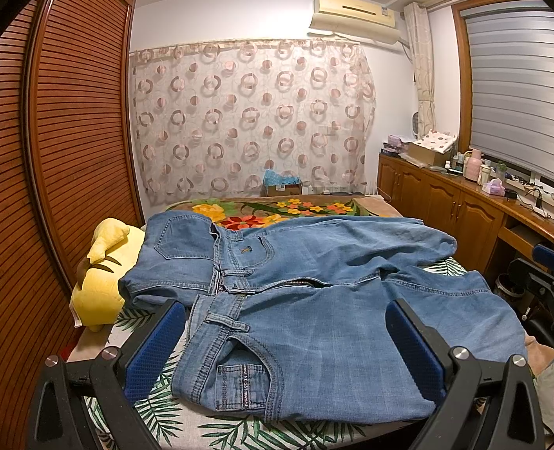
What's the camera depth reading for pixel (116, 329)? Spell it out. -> eleven inches
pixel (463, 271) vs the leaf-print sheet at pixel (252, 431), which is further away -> pixel (463, 271)
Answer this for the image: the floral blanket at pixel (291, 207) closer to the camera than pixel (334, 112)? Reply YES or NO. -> YES
